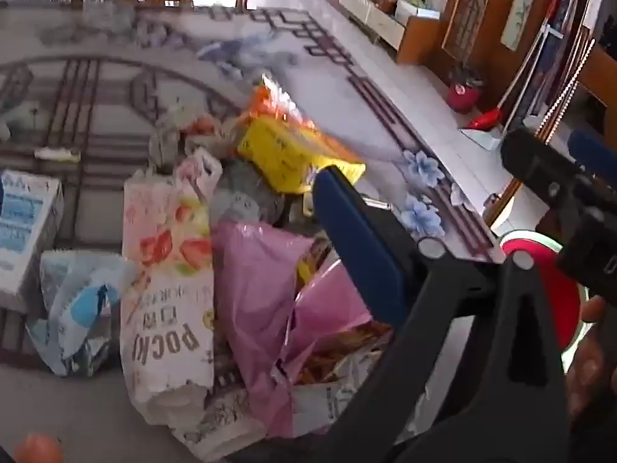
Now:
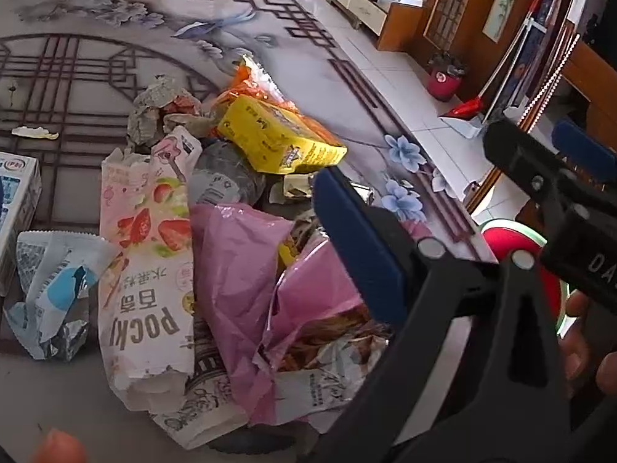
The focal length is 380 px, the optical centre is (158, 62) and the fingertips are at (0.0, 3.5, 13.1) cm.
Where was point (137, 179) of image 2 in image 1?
[159, 199]
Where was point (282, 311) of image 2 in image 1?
[300, 325]
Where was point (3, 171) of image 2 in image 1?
[26, 192]
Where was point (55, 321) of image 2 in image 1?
[77, 338]
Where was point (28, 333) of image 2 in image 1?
[50, 349]
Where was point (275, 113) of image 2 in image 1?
[294, 133]
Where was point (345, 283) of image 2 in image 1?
[354, 292]
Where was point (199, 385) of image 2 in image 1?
[219, 399]
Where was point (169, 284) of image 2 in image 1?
[190, 301]
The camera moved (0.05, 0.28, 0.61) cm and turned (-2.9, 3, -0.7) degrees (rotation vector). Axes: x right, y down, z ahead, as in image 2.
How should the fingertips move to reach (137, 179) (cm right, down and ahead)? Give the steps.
Same point in image 1: (159, 199)
Lens distortion: small
Without the rotation = (159, 199) rotated by (2.9, -3, 0.7) degrees = (138, 178)
Parallax in x = 138 - 137 = 1 px, too small to triangulate
Estimated depth ≈ 23.2 cm
Right of the camera ≈ -1.3 cm
Down from the camera ≈ 7.4 cm
From the fingertips = (right, down, depth) - fingertips = (-1.3, 7.4, 23.2) - (0.0, 3.5, 13.1) = (-1.3, 3.9, 10.1) cm
Is that point where the fingertips would close? no
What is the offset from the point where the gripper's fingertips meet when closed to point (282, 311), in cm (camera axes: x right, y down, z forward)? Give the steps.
Same point in image 1: (300, 325)
Lens distortion: too large to triangulate
Estimated depth ≈ 14.7 cm
Right of the camera ≈ 6.0 cm
Down from the camera ≈ 12.0 cm
From the fingertips = (right, down, depth) - fingertips = (6.0, 12.0, 14.7) - (0.0, 3.5, 13.1) = (6.0, 8.5, 1.6) cm
Is that point where the fingertips would close? no
